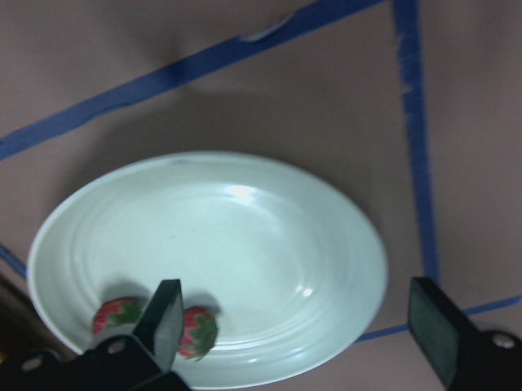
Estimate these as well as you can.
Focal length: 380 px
<question>Is the plate located at (267,246) still farther away than 30 millimeters along the line the tool tip is pointing?</question>
<answer>Yes</answer>
<question>What's the remaining forward stroke to the strawberry located at (200,327) (millimeters)?</question>
<answer>65 millimeters</answer>
<question>how far should the hand go to the side and up or down to be in front of the strawberry located at (200,327)
I need it in millimeters.</question>
<answer>55 millimeters to the left / 59 millimeters down</answer>
<question>Operator question: is the plate located at (267,246) to the gripper's left in this view?</question>
<answer>Yes</answer>
